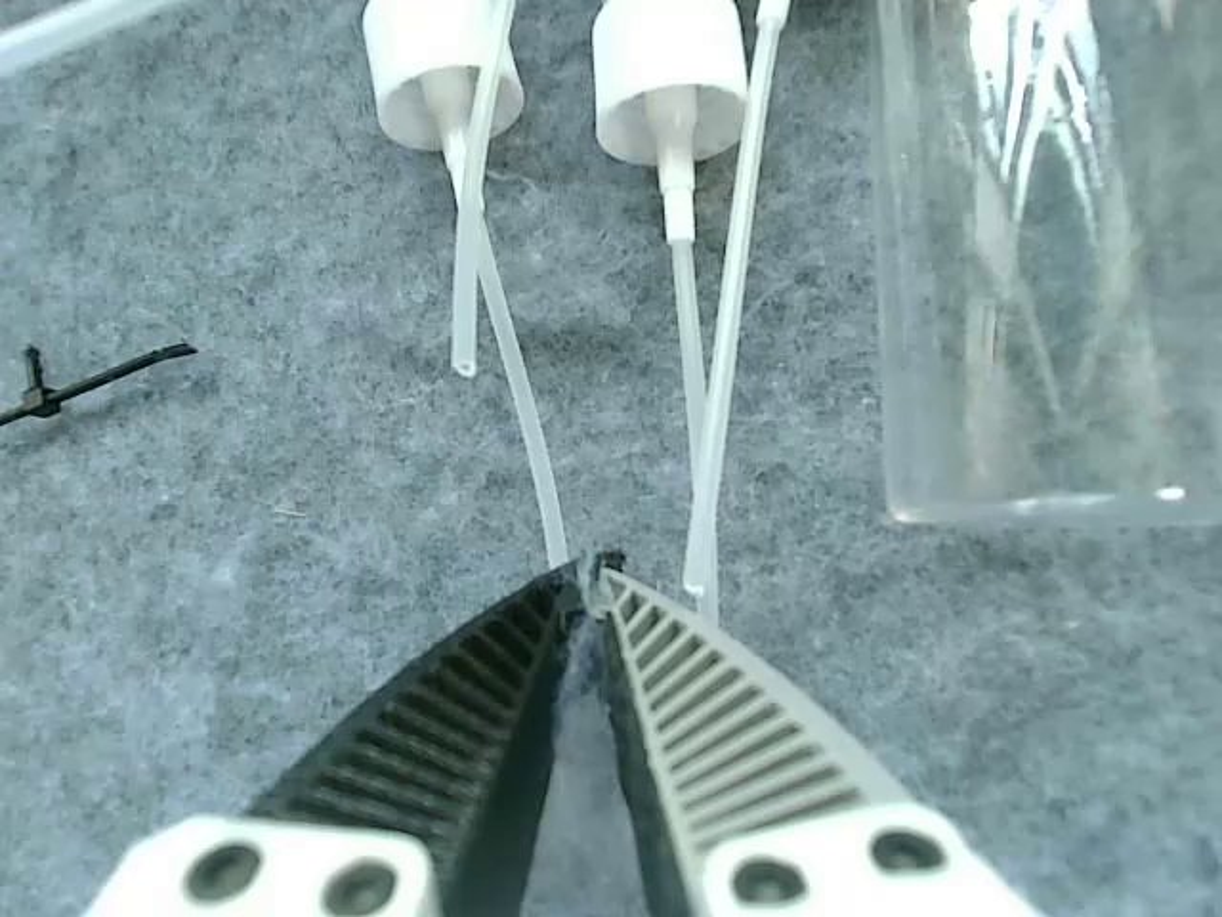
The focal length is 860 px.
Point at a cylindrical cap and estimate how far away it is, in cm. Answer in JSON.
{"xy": [652, 42], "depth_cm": 12.1}
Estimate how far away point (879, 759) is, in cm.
12.6
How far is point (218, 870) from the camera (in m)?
0.070
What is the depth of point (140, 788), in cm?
15.8
